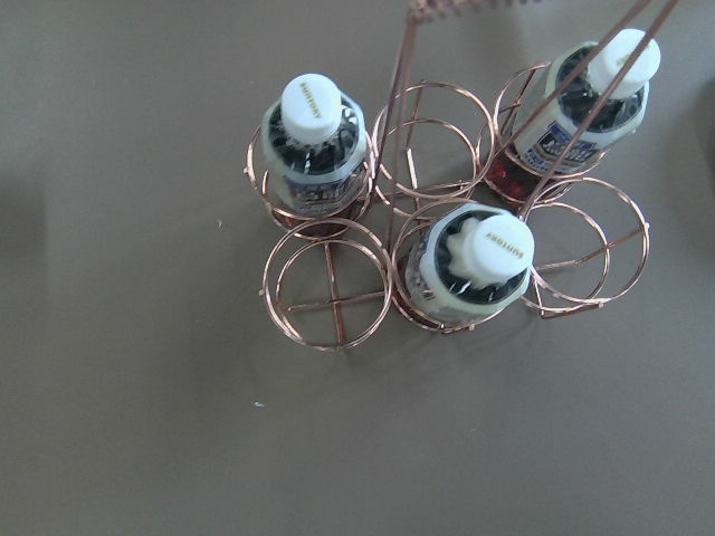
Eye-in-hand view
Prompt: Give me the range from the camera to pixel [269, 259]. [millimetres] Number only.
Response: 466

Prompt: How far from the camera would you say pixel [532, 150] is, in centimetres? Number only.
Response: 36.7

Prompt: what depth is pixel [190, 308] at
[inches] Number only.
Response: 18.1

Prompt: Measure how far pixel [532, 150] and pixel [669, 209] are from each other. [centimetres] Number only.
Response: 20.3

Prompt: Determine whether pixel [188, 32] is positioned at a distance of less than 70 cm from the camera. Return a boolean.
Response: true

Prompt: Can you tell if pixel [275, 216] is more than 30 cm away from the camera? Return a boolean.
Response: true

